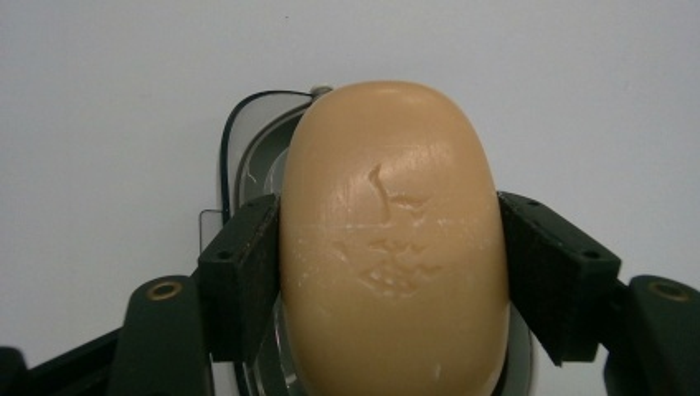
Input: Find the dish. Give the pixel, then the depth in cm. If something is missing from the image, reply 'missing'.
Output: column 248, row 157, 13.9 centimetres
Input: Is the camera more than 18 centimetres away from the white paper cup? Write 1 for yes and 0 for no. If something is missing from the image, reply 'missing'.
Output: missing
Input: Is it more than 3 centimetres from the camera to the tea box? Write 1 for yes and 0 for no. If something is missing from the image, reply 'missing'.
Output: missing
